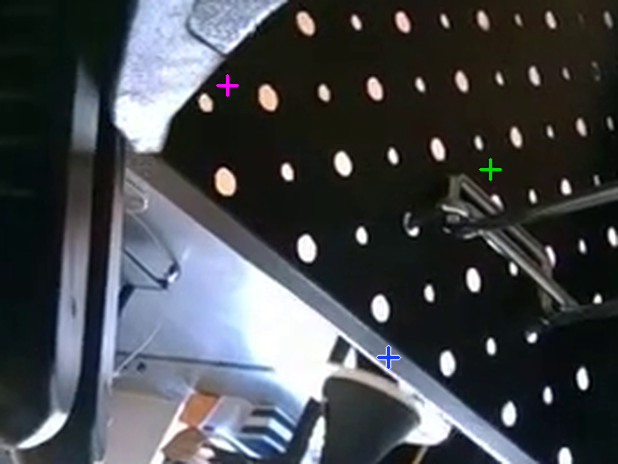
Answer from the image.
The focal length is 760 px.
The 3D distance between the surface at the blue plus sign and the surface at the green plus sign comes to 2.7 inches.
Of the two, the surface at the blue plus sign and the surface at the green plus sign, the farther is the surface at the green plus sign.
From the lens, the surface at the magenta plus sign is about 6.7 inches away.
